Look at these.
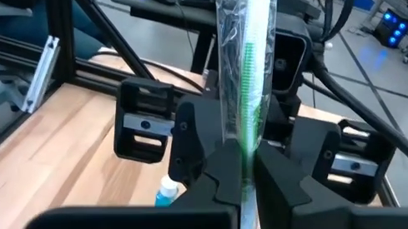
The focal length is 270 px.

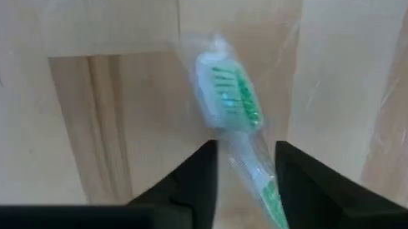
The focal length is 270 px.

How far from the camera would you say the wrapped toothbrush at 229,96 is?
4.1 inches.
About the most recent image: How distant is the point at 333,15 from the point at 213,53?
My estimate is 1.9 inches.
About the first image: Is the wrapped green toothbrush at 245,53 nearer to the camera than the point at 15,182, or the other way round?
That would be the wrapped green toothbrush at 245,53.
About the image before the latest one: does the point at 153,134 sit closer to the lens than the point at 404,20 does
yes
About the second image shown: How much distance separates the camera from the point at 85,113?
It's about 4.0 inches away.
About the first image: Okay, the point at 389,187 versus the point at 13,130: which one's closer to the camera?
The point at 13,130 is in front.
